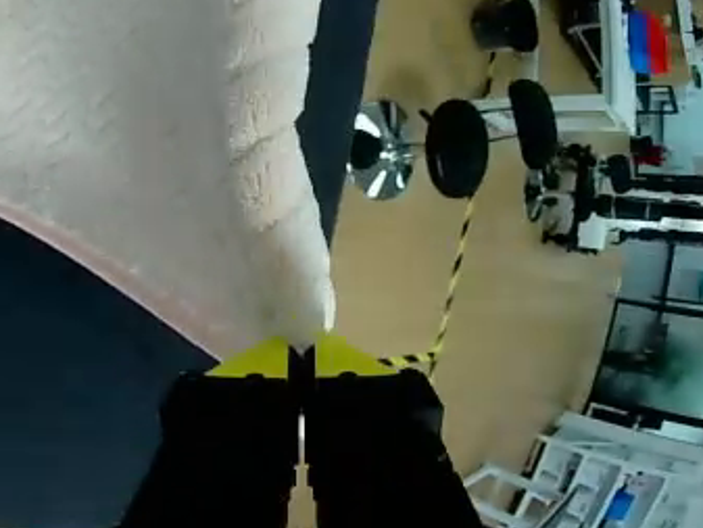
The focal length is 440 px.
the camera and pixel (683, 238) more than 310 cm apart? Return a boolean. False
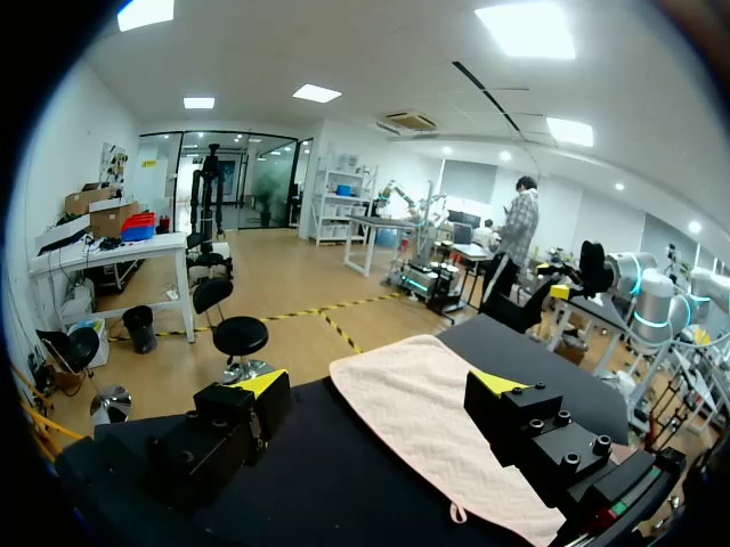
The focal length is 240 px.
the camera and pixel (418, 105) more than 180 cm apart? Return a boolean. True
